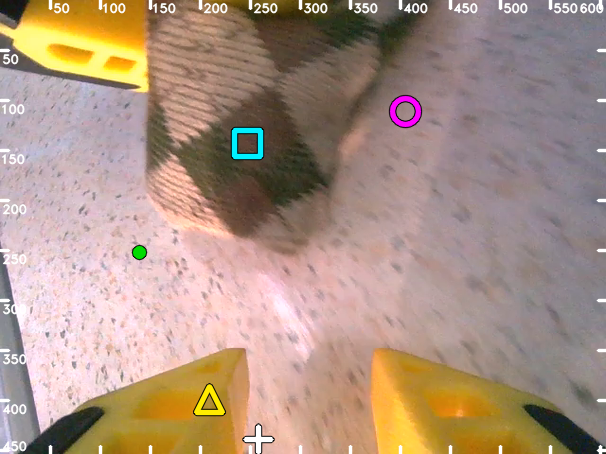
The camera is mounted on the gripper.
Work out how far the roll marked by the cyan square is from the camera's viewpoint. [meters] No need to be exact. 0.08
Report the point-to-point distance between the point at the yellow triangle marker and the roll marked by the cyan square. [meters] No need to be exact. 0.05
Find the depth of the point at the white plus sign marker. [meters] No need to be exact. 0.11
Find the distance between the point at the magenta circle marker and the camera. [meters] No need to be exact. 0.11
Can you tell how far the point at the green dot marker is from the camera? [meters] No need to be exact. 0.15
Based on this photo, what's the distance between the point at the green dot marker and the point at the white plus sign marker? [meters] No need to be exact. 0.09
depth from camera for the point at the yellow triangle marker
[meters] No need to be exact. 0.07
